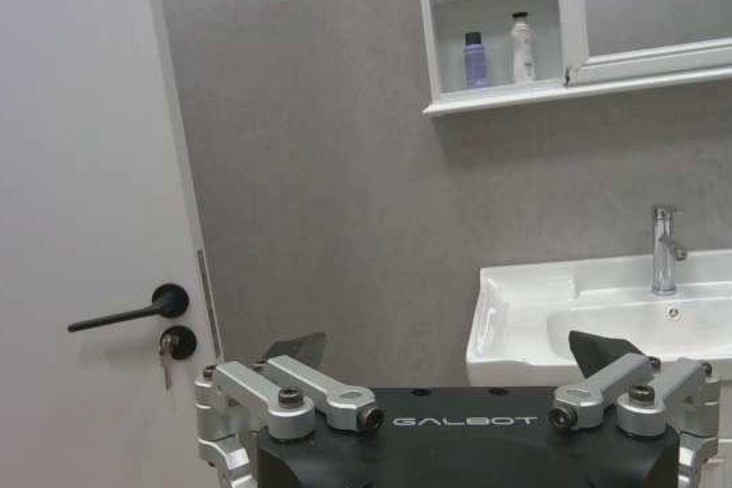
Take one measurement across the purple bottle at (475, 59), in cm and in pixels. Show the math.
Actual size ~ 8.0 cm
Edges: (473, 32), (477, 86)
Size in pixels = sqrt((477 - 473)**2 + (86 - 32)**2) = 54 px
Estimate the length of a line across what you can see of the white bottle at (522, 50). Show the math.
Actual size ~ 10.2 cm
Edges: (520, 12), (525, 81)
Size in pixels = sqrt((525 - 520)**2 + (81 - 12)**2) = 69 px
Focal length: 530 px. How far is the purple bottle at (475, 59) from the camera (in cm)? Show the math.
Depth = focal length * actual size / size in pixels = 530 * 8.0 / 54 = 78.5 cm
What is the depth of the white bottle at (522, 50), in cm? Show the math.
Depth = focal length * actual size / size in pixels = 530 * 10.2 / 69 = 78.3 cm
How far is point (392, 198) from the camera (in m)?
0.910
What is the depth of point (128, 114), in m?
0.519
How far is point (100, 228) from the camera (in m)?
0.545
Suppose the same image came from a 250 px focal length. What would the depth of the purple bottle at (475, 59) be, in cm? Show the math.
Depth = focal length * actual size / size in pixels = 250 * 8.0 / 54 = 37.0 cm
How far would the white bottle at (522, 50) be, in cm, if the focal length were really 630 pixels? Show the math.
Depth = focal length * actual size / size in pixels = 630 * 10.2 / 69 = 93.1 cm
